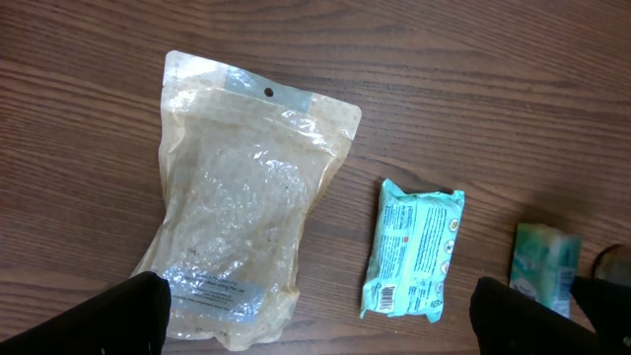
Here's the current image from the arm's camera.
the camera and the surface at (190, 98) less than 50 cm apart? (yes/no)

yes

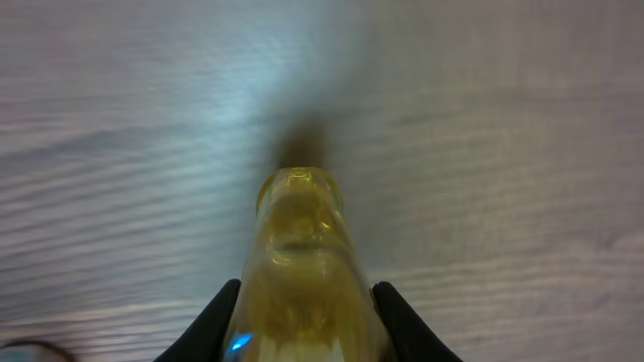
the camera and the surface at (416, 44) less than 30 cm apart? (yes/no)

yes

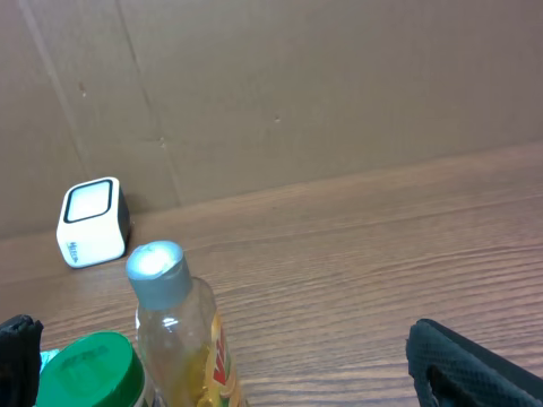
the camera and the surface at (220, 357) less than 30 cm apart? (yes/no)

yes

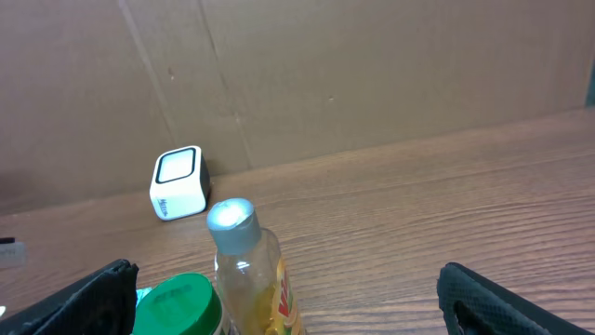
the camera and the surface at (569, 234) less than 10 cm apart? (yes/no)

no

